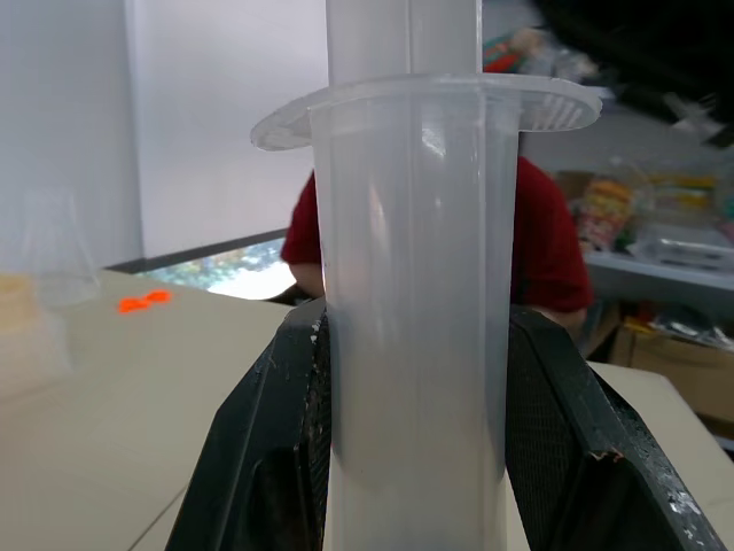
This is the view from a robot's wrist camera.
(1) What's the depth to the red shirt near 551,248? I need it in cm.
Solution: 85.6 cm
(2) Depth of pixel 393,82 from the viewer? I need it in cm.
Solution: 6.8 cm
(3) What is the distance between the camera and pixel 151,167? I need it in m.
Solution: 0.851 m
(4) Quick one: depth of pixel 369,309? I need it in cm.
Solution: 7.8 cm
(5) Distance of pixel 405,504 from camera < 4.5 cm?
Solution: no
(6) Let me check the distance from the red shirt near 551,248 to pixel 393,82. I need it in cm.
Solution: 86.0 cm
